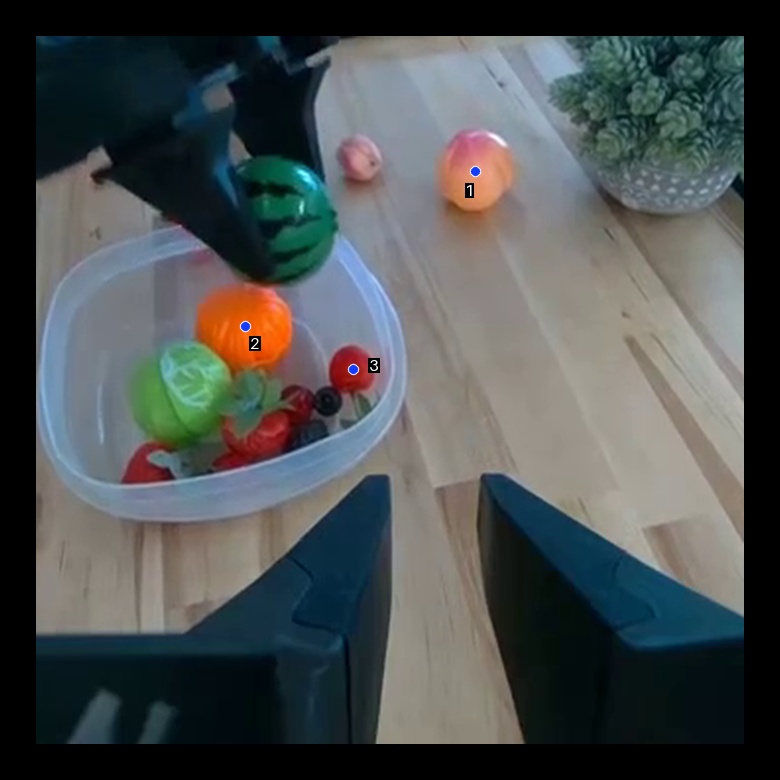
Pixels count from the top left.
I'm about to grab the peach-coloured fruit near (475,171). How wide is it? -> 51 mm
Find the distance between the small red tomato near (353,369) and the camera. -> 331 mm
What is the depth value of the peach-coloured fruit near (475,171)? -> 422 mm
